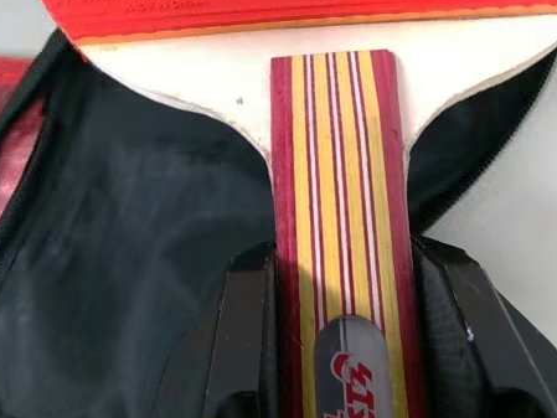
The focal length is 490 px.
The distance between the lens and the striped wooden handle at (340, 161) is 91mm.
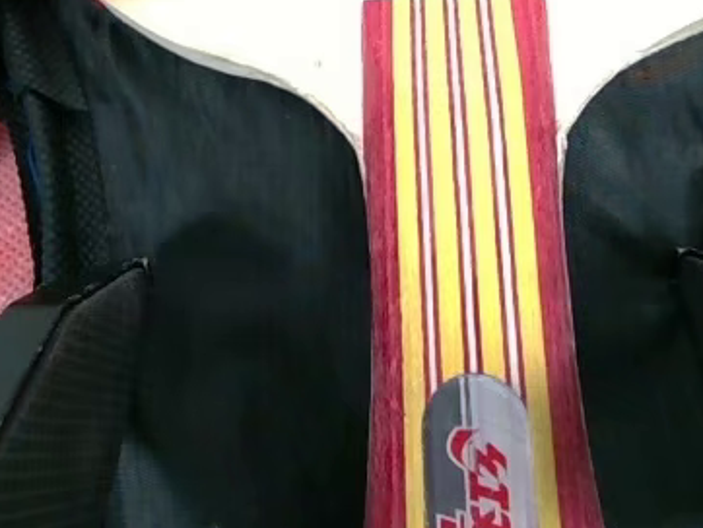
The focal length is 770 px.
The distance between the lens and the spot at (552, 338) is 91mm.
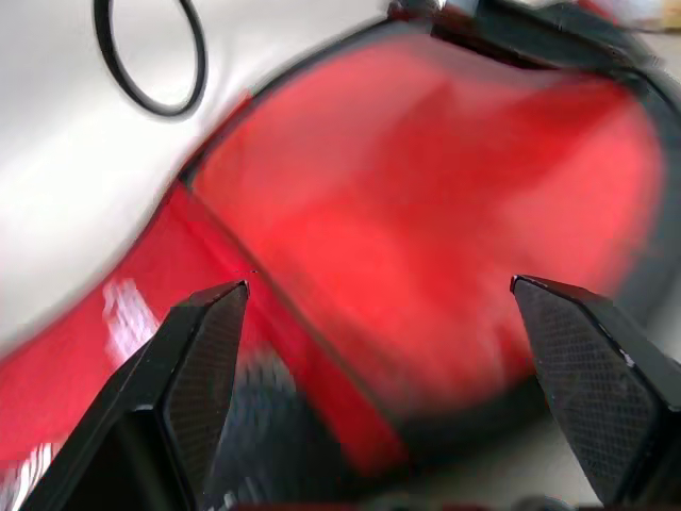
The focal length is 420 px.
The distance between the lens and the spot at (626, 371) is 64mm.
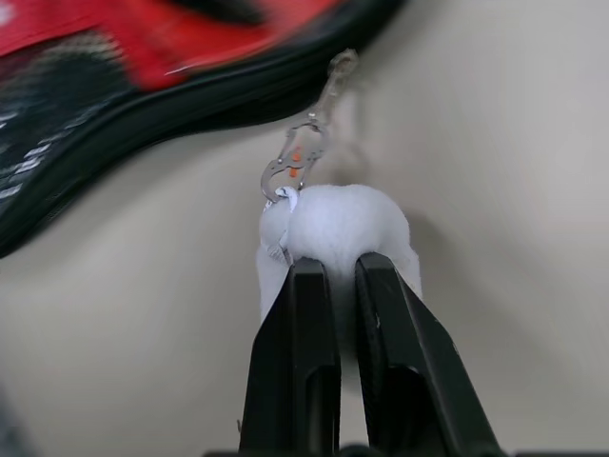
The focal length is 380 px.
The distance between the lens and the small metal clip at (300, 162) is 130mm.
